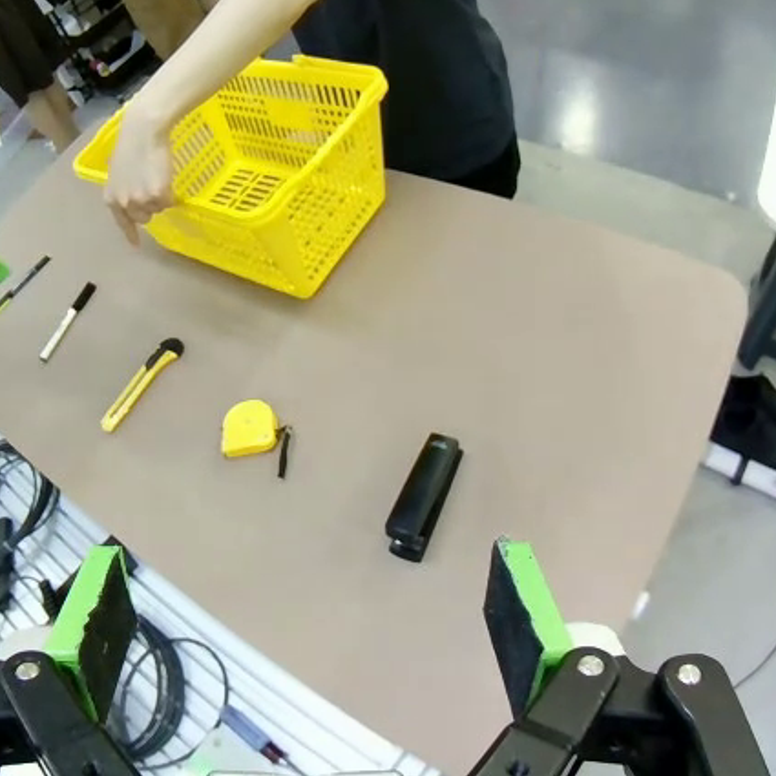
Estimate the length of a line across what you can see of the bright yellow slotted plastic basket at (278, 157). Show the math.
Physical span ≈ 28.4 cm
Opposite edges: (248, 278), (307, 57)
Apparent span = √((307 − 248)² + (278 − 57)²) = 229 px
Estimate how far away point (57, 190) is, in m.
1.146
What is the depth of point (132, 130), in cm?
63.9
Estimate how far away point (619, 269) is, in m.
0.687
